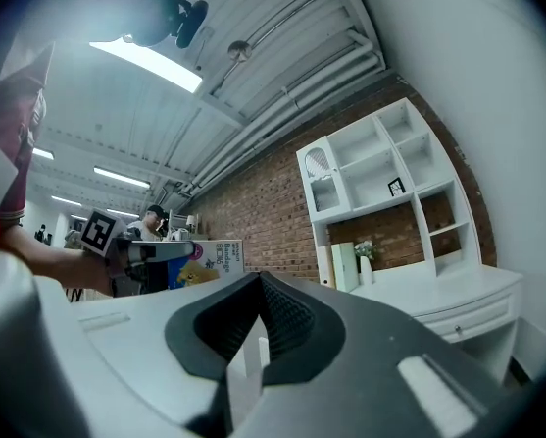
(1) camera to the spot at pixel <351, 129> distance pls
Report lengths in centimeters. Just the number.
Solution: 98.2
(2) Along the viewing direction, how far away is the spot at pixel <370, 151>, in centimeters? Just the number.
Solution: 106.1
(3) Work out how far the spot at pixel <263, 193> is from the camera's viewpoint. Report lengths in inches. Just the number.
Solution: 74.5
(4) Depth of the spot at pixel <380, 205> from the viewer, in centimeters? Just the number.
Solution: 86.6
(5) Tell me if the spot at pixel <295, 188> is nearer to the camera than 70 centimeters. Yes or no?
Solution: no
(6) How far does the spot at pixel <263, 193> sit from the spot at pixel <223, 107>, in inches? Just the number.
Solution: 48.3
